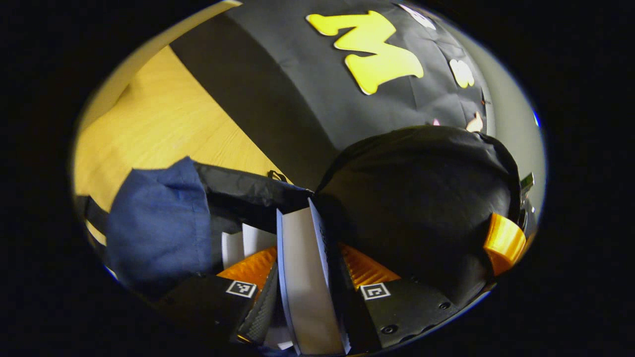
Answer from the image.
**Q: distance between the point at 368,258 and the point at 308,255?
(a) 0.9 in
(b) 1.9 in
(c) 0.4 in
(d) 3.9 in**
(b)

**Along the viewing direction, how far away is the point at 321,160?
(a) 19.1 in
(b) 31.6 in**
(a)

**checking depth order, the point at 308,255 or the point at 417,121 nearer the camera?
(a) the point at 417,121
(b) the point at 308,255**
(b)

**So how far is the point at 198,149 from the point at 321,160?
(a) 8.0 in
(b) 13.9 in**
(b)

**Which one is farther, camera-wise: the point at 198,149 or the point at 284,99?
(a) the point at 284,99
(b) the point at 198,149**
(a)

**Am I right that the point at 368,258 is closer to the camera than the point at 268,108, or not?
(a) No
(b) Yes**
(b)

